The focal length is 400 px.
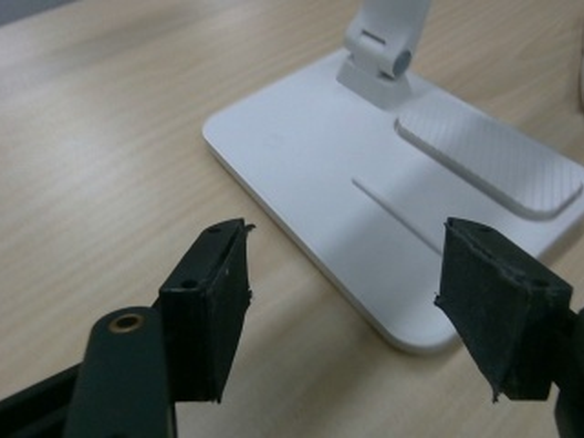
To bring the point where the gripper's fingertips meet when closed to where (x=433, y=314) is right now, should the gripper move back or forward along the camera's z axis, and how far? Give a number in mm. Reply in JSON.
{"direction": "forward", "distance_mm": 28}

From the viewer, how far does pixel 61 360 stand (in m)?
0.16

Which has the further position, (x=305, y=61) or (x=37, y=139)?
(x=305, y=61)

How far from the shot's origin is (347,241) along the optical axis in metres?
0.17

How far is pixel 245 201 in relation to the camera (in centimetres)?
20.3

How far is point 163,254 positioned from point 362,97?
13.5 centimetres

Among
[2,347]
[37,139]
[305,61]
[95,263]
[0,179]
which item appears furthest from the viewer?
[305,61]

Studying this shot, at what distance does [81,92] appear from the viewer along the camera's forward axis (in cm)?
28.1

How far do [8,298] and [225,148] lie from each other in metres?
0.12

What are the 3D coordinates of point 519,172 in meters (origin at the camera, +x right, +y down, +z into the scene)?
(0.101, -0.021, 0.170)

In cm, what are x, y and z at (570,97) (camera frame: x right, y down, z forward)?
(17.1, -7.5, 23.3)

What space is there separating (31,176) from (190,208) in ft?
0.33

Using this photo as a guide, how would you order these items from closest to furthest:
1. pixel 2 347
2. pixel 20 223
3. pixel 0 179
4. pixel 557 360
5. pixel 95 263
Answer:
pixel 557 360, pixel 2 347, pixel 95 263, pixel 20 223, pixel 0 179

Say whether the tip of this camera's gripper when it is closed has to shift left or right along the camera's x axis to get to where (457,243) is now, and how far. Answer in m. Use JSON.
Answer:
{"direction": "right", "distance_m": 0.023}

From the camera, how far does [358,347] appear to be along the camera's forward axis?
0.15 meters

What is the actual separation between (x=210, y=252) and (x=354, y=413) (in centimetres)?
8.9

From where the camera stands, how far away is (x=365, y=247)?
0.533 feet

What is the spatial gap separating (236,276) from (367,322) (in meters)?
0.09

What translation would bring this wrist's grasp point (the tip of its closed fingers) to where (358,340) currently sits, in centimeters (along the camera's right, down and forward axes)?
(1.0, 3.9, 4.0)

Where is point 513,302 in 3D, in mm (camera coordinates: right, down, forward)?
(41, 15, 70)

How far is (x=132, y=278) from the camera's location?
0.18m

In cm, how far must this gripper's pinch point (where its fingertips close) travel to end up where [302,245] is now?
6.0

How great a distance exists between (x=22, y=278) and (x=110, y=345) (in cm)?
15.6

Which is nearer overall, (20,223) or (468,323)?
(468,323)

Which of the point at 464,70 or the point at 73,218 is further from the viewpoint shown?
the point at 464,70

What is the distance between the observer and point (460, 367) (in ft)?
0.47

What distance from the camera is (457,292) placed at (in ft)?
0.30
